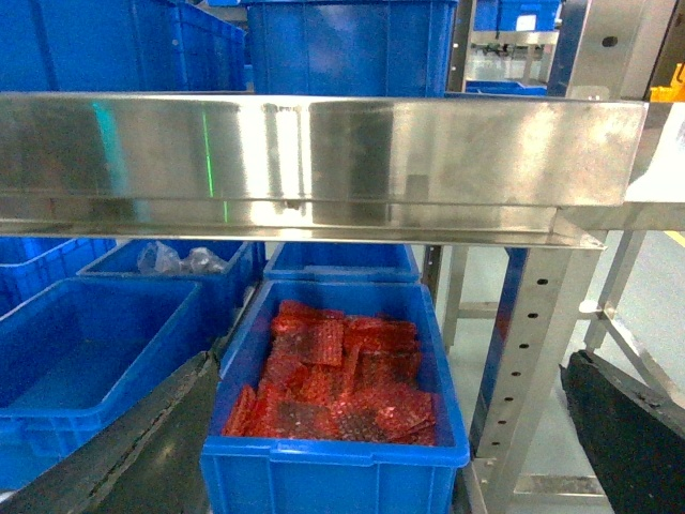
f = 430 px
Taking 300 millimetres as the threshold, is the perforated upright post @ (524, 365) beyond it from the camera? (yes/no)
Yes

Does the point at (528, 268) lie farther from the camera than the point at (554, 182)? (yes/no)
Yes

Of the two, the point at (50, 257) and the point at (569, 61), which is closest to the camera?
The point at (569, 61) is closest.

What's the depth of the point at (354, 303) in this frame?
Approximately 948 millimetres.

